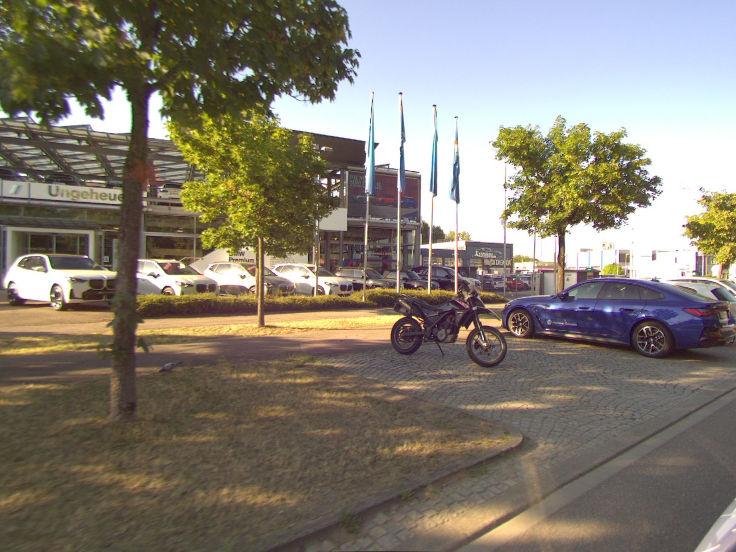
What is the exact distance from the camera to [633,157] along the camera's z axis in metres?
18.9

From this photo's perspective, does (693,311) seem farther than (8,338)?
No

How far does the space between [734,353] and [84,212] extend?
27381mm

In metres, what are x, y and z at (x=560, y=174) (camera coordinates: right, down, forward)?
(7.76, -3.94, 18.05)

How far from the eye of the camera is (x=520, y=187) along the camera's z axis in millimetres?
19148

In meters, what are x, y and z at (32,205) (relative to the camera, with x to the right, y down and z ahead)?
(-16.84, -3.43, 23.60)

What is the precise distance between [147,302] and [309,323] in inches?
176

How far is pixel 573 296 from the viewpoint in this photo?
978cm

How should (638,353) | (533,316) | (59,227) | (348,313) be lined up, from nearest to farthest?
(638,353), (533,316), (348,313), (59,227)

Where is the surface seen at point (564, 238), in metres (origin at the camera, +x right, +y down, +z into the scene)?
(8.59, -1.57, 19.58)

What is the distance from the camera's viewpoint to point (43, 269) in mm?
14367

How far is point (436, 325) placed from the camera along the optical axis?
7868mm

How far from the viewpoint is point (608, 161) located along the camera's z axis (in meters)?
16.5

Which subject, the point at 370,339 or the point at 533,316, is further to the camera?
the point at 533,316

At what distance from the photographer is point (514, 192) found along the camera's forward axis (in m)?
19.4

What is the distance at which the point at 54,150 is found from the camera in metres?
28.8

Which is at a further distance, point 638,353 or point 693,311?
point 638,353

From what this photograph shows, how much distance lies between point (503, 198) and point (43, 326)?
2536cm

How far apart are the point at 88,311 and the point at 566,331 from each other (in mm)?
13141

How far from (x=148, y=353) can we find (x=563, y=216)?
628 inches

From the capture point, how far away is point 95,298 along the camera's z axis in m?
14.0

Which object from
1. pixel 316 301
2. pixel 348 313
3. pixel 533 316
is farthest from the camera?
pixel 316 301

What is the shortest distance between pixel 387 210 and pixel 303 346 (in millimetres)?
20282
